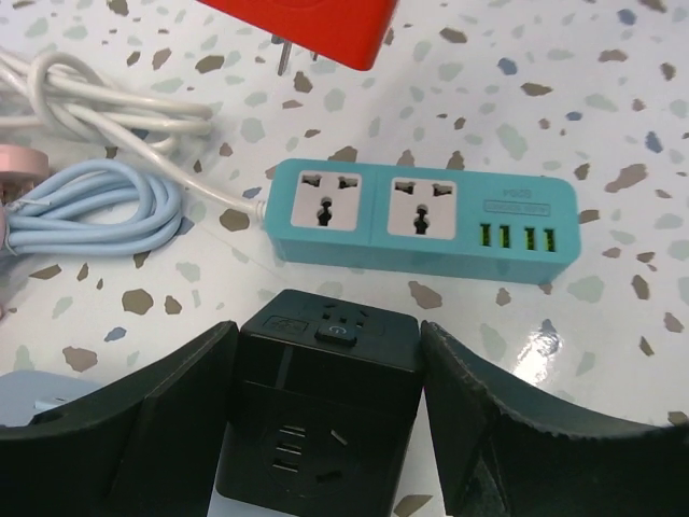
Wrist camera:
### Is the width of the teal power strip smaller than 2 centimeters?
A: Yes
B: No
B: No

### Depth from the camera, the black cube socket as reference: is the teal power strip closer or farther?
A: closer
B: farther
B: farther

